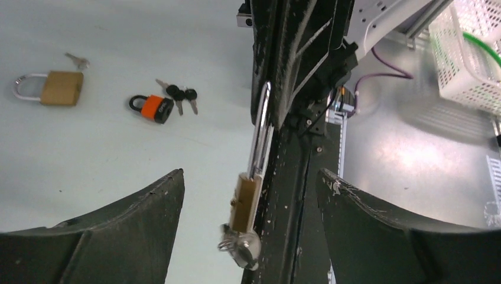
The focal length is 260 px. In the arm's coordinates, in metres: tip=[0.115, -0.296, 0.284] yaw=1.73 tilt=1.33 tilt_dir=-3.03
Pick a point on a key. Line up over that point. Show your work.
Key: at (241, 251)
Spot straight below the gripper: (249, 174)
Error right in the image ~ -0.005 m
Error up in the image ~ -0.042 m
Image right, in the arm's axes = (cos(yaw), sin(yaw)) = (cos(1.73), sin(1.73)) = (-0.159, 0.987)
Image up, in the arm's axes = (-sin(yaw), cos(yaw)) = (-0.987, -0.159)
Move = error right * image right + error up * image up = -0.005 * (-0.159, 0.987) + (-0.042) * (-0.987, -0.159) = (0.042, 0.002) m
Target = tip + move = (0.115, -0.296) + (0.042, 0.002) = (0.157, -0.294) m
Distance to move = sqrt(0.042**2 + 0.002**2) = 0.042 m
Lined up before the move (within 0.02 m)? 0.042 >= 0.02, so no
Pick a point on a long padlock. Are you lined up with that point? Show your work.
Long padlock: at (245, 202)
Spot straight below the gripper: (249, 174)
Error right in the image ~ -0.004 m
Error up in the image ~ -0.020 m
Image right, in the arm's axes = (cos(yaw), sin(yaw)) = (cos(1.73), sin(1.73)) = (-0.159, 0.987)
Image up, in the arm's axes = (-sin(yaw), cos(yaw)) = (-0.987, -0.159)
Move = error right * image right + error up * image up = -0.004 * (-0.159, 0.987) + (-0.020) * (-0.987, -0.159) = (0.020, -0.001) m
Target = tip + move = (0.115, -0.296) + (0.020, -0.001) = (0.135, -0.297) m
Distance to move = sqrt(0.020**2 + (-0.001)**2) = 0.02002 m
Lined up (within 0.02 m)? 0.02002 >= 0.02, so no
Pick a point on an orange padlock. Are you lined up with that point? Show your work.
Orange padlock: at (155, 107)
Spot straight below the gripper: (249, 174)
Error right in the image ~ -0.122 m
Error up in the image ~ 0.197 m
Image right, in the arm's axes = (cos(yaw), sin(yaw)) = (cos(1.73), sin(1.73)) = (-0.159, 0.987)
Image up, in the arm's axes = (-sin(yaw), cos(yaw)) = (-0.987, -0.159)
Move = error right * image right + error up * image up = -0.122 * (-0.159, 0.987) + 0.197 * (-0.987, -0.159) = (-0.175, -0.152) m
Target = tip + move = (0.115, -0.296) + (-0.175, -0.152) = (-0.060, -0.448) m
Distance to move = sqrt((-0.175)**2 + (-0.152)**2) = 0.232 m
Lined up (within 0.02 m)? 0.232 >= 0.02, so no
